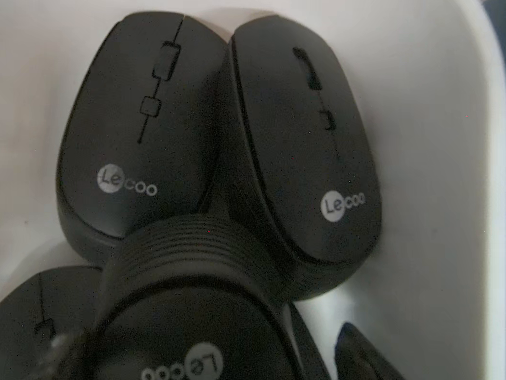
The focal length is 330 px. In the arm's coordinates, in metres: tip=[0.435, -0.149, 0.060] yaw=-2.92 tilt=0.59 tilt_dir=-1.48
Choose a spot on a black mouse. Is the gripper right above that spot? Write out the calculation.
Black mouse: at (191, 374)
Where the gripper would land: (211, 339)
Error right in the picture: about -0.006 m
Error up in the picture: about 0.000 m
Picture right, in the arm's axes = (cos(yaw), sin(yaw)) = (cos(-2.92), sin(-2.92)) = (-0.976, -0.220)
Picture up, in the arm's axes = (-sin(yaw), cos(yaw)) = (0.220, -0.976)
Move = error right * picture right + error up * picture up = -0.006 * (-0.976, -0.220) + 0.000 * (0.220, -0.976) = (0.006, 0.001) m
Target = tip + move = (0.435, -0.149) + (0.006, 0.001) = (0.441, -0.148) m
Length of the move = sqrt(0.006^2 + 0.001^2) = 0.006 m
Lined up (within 0.02 m)? 0.006 < 0.02, so yes
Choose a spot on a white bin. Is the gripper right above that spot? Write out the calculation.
White bin: at (471, 122)
Where the gripper would land: (211, 339)
Error right in the picture: about 0.070 m
Error up in the picture: about 0.057 m
Picture right, in the arm's axes = (cos(yaw), sin(yaw)) = (cos(-2.92), sin(-2.92)) = (-0.976, -0.220)
Picture up, in the arm's axes = (-sin(yaw), cos(yaw)) = (0.220, -0.976)
Move = error right * picture right + error up * picture up = 0.070 * (-0.976, -0.220) + 0.057 * (0.220, -0.976) = (-0.056, -0.071) m
Target = tip + move = (0.435, -0.149) + (-0.056, -0.071) = (0.379, -0.220) m
Length of the move = sqrt((-0.056)^2 + (-0.071)^2) = 0.090 m
Lined up (within 0.02 m)? 0.090 >= 0.02, so no
